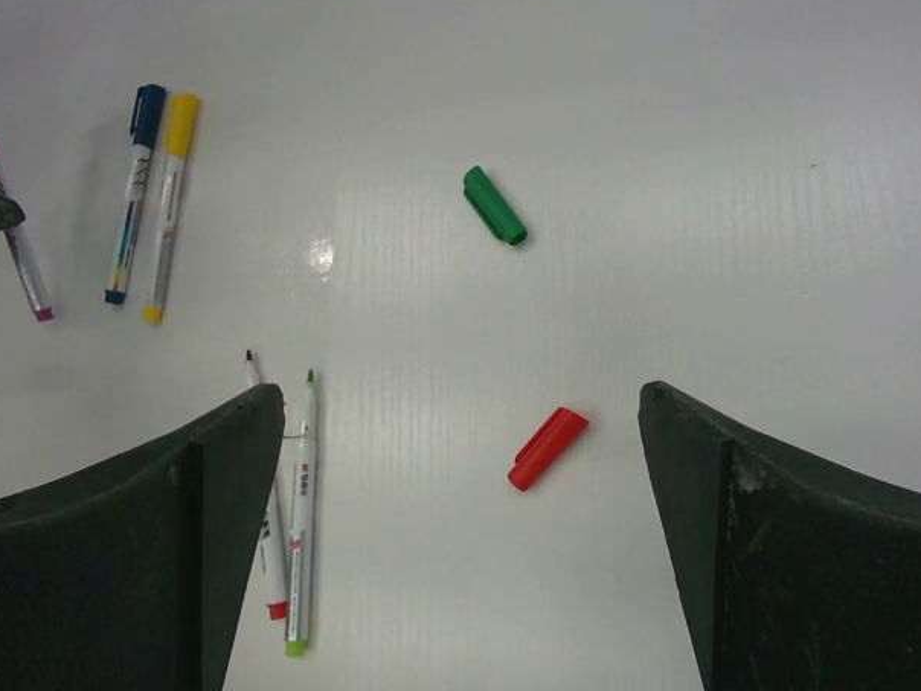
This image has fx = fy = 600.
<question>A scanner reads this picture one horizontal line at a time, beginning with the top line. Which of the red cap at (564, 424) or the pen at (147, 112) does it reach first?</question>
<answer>the pen</answer>
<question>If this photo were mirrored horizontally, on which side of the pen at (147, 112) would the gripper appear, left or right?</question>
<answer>left</answer>
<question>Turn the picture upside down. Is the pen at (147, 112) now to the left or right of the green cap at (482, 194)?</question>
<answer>right</answer>
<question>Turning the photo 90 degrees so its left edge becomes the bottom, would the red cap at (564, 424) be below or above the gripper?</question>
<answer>above</answer>
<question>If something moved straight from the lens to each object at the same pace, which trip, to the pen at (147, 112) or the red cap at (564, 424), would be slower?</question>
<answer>the pen</answer>
